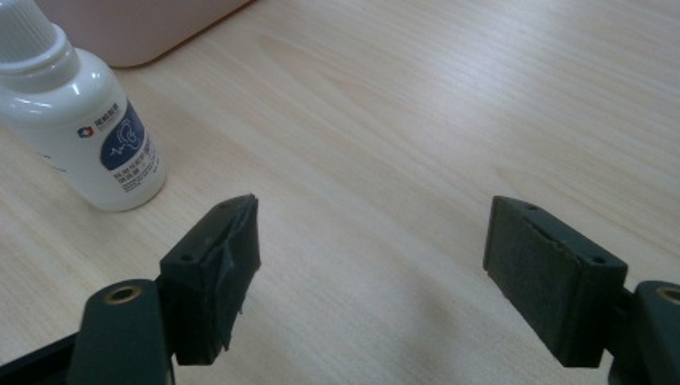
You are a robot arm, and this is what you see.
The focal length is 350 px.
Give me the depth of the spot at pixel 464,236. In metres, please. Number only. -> 0.140
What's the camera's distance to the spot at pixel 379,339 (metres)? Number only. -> 0.117
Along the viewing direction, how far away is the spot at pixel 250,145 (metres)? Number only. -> 0.157
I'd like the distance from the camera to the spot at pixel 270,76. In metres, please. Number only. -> 0.183
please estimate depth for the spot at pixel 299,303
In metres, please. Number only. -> 0.121
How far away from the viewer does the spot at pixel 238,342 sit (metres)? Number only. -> 0.113
